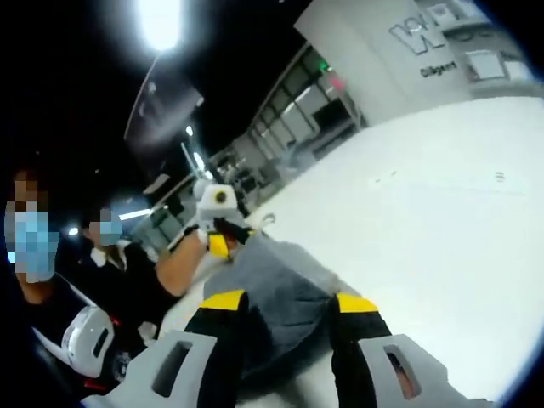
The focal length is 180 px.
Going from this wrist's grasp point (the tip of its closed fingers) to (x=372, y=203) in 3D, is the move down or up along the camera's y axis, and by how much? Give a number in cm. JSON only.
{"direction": "up", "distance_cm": 6.9}

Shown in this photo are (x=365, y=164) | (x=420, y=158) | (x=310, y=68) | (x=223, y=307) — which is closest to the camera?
(x=223, y=307)

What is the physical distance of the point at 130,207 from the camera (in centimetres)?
360.4

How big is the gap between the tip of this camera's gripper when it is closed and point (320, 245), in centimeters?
13.6

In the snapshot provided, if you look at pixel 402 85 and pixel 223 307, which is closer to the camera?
pixel 223 307

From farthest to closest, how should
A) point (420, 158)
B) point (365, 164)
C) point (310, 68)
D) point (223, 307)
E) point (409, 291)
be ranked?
point (310, 68)
point (365, 164)
point (420, 158)
point (409, 291)
point (223, 307)

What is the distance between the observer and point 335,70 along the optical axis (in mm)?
1895

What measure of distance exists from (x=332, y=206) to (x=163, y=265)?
439mm

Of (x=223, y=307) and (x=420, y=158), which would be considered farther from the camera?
(x=420, y=158)

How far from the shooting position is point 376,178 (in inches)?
12.55

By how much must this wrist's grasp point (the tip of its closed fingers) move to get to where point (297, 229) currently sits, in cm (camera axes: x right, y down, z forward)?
(1.6, -2.2, 21.8)

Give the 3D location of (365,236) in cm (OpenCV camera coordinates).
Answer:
(10.2, 3.0, 20.8)

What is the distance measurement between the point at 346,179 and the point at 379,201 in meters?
0.171

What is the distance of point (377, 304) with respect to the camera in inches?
4.86

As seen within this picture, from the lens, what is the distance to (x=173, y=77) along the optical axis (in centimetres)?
40.4

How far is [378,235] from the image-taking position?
0.194 metres

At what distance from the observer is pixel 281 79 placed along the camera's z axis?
345.0cm

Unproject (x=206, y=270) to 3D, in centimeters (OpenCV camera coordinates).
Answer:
(-22.4, 16.8, 46.7)

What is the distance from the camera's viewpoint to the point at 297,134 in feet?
14.734

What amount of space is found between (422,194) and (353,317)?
0.673 feet

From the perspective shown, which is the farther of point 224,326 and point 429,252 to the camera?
point 429,252

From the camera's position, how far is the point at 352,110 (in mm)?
2145

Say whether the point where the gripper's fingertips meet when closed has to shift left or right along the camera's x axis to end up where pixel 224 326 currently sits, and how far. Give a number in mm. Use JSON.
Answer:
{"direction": "left", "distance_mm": 39}

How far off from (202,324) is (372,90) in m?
2.665

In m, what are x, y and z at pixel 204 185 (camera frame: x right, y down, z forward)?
(-0.163, -0.055, 0.343)

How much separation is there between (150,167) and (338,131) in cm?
226.8

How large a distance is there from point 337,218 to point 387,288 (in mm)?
168
